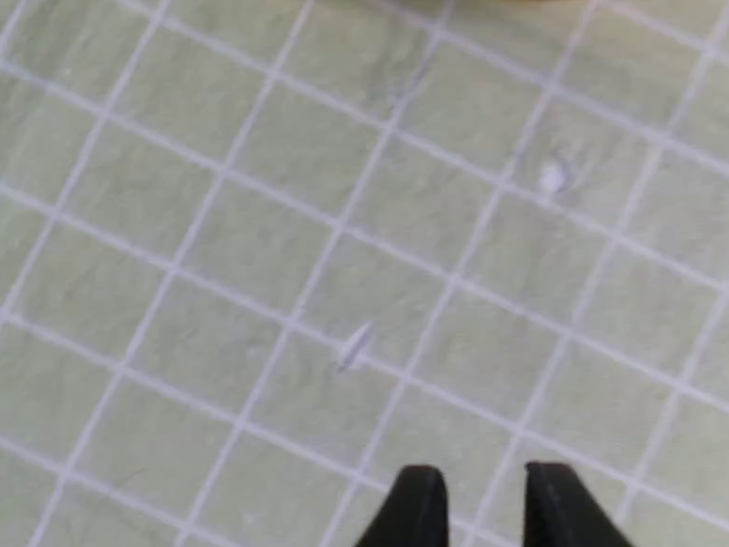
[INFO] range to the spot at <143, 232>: 33.1 cm
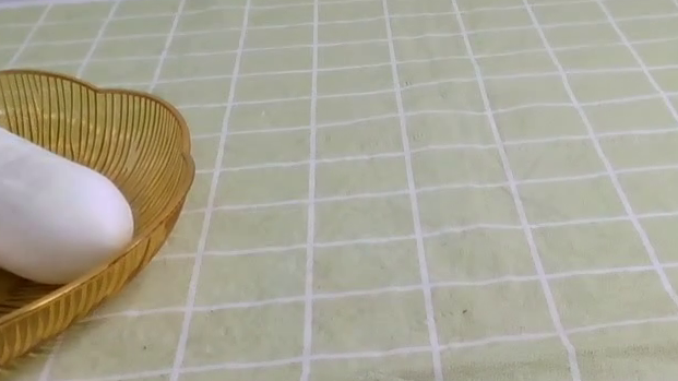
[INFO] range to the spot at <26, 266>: 40.5 cm
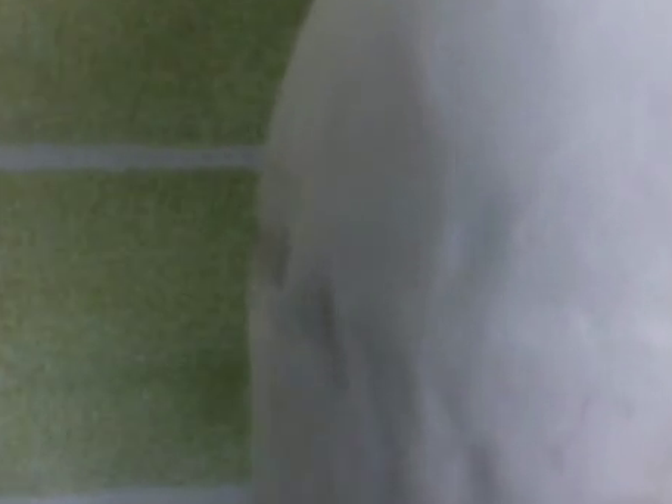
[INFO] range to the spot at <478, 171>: 9.0 cm
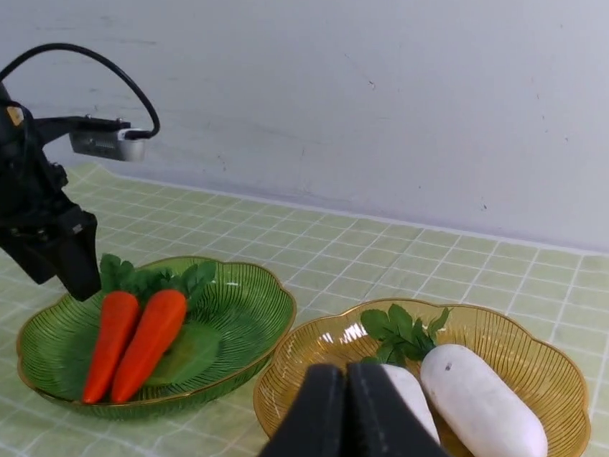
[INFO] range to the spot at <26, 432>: 54.3 cm
